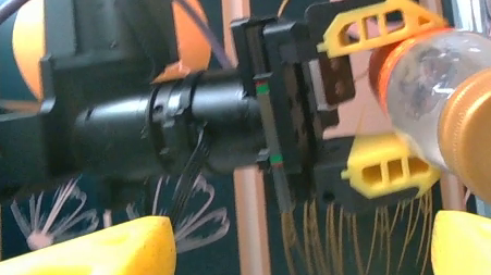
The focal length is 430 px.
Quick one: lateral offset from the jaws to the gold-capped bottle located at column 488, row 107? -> Right by 0.053 metres
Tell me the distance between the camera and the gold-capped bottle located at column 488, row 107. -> 0.120 metres
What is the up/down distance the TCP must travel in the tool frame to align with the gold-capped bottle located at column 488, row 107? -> Up by 0.012 metres
